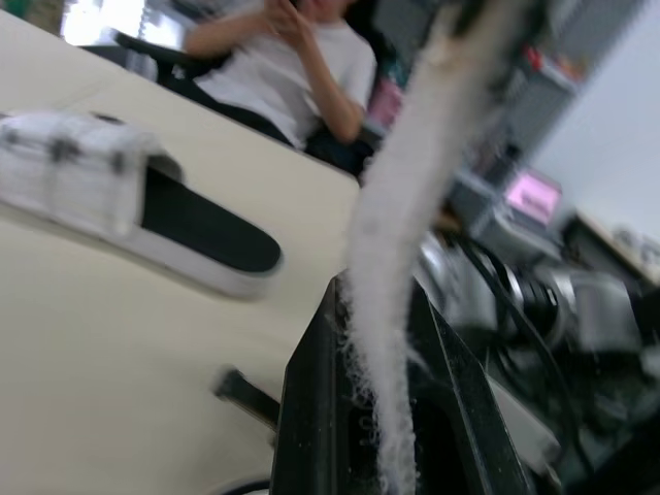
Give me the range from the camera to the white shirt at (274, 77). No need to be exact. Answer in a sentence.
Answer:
I'd say 1.09 meters.
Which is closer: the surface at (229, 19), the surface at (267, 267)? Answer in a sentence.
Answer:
The closer one is the surface at (267, 267).
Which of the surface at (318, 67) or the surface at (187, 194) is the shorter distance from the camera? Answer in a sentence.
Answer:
The nearer one is the surface at (187, 194).
